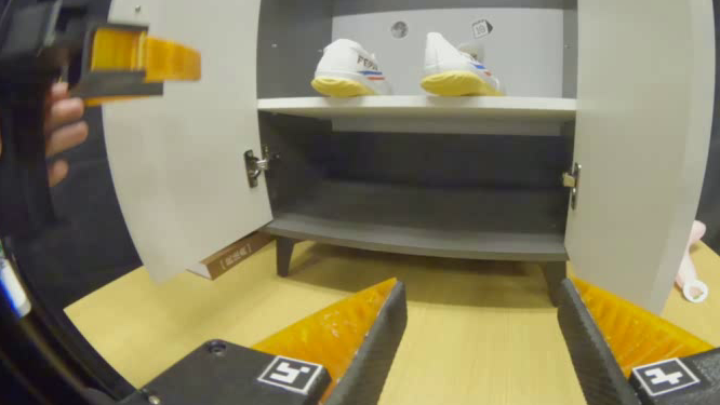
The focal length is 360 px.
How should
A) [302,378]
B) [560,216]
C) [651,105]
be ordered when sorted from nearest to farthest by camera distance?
[302,378] < [651,105] < [560,216]

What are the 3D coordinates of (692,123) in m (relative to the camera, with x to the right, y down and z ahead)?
(0.154, -0.038, 0.103)

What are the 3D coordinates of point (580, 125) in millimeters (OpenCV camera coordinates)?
(233, -91, 309)

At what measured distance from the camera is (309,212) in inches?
22.49

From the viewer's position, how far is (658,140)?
0.14 m

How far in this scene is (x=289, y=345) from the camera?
0.11 m

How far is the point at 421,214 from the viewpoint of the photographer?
524mm

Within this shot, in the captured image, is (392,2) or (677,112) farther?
(392,2)

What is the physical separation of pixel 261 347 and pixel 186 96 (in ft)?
1.25

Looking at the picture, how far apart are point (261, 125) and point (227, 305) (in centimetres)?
32.6

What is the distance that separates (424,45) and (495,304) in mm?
548

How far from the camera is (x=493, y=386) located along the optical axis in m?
0.32

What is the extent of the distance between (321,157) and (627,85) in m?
0.60

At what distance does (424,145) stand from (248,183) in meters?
0.35

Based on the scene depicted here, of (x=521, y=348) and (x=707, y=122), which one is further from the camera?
(x=521, y=348)

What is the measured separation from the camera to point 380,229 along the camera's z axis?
491 mm

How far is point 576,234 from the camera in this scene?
12.67 inches

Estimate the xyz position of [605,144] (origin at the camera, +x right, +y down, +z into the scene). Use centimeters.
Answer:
(20.0, -5.1, 22.9)

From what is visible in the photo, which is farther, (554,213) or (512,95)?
(512,95)

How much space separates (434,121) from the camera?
63.7cm

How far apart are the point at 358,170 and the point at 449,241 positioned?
364mm

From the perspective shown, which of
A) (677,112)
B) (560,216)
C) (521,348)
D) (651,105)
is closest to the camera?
(677,112)

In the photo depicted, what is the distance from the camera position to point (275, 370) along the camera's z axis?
0.279 feet
